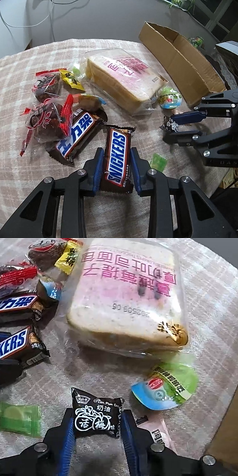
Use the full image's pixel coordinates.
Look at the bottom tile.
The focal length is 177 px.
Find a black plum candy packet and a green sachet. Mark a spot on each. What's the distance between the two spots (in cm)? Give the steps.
Black plum candy packet: at (96, 418), depth ≈ 10.8 cm
Green sachet: at (16, 418), depth ≈ 12.7 cm
Difference across the image ≈ 6.4 cm
Depth difference = 12.7 - 10.8 = 1.9 cm
Distance = √(difference across the image² + depth difference²) = √(6.4² + 1.9²) = 6.7 cm
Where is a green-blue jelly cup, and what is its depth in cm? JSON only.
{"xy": [166, 386], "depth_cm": 10.7}
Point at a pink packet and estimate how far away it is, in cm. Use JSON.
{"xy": [158, 430], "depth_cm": 11.8}
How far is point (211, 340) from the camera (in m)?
0.130
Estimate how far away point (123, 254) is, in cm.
11.9
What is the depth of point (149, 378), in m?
0.117
